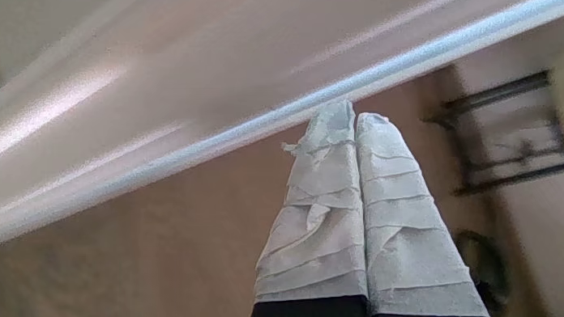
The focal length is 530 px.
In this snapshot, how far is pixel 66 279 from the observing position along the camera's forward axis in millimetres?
754

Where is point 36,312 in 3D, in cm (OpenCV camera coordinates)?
(-32.5, 20.5, 71.1)

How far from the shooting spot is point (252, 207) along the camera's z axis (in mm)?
1093

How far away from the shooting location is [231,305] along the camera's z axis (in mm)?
969

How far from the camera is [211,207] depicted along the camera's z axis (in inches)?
39.56

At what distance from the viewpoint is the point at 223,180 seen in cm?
104.8

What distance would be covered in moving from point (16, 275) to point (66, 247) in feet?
0.261

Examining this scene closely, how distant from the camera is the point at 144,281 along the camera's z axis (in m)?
0.848

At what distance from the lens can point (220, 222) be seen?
3.321 ft

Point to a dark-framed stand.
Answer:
(537,173)

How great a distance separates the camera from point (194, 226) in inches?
37.81

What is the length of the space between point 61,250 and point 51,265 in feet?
0.089

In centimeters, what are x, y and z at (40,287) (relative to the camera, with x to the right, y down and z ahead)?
(-32.5, 17.4, 72.4)
